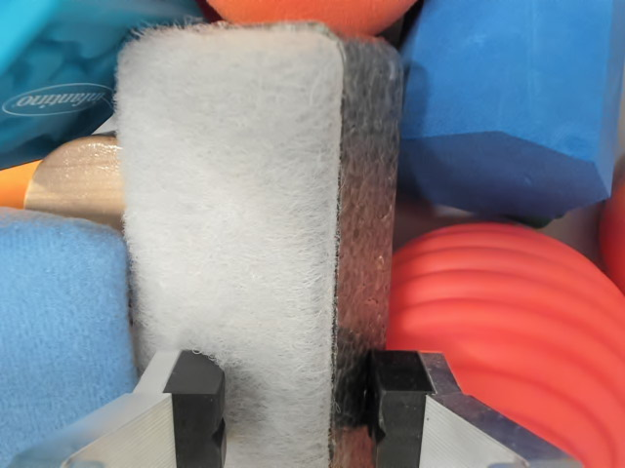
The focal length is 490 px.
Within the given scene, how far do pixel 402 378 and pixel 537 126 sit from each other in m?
0.067

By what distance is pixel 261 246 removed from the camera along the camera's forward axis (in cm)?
12.4

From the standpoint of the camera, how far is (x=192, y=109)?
121 mm

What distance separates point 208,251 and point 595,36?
98mm

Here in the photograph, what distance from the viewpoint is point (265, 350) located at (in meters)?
0.131

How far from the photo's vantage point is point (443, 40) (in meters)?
0.108

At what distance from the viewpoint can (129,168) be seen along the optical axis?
0.116 meters

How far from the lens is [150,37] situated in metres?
0.124

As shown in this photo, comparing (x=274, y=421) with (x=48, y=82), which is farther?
(x=274, y=421)

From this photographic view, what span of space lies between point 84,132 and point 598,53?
0.388 ft

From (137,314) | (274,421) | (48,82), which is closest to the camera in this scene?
(48,82)

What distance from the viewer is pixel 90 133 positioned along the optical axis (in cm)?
13.1

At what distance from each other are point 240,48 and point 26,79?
4.6cm

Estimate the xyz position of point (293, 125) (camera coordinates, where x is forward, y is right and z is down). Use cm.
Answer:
(11.5, -0.6, -2.6)

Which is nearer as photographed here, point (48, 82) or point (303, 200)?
point (48, 82)

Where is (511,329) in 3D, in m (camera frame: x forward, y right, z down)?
(0.102, 0.039, 0.019)

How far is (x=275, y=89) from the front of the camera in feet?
0.375

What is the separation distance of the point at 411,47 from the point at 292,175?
0.040 m

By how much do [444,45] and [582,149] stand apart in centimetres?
3.6

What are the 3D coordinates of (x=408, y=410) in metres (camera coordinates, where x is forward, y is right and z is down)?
(0.120, 0.022, 0.042)

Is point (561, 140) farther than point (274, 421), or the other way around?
point (274, 421)

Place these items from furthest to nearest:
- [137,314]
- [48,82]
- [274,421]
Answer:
[274,421] > [137,314] > [48,82]

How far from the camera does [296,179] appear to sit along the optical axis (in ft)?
0.388
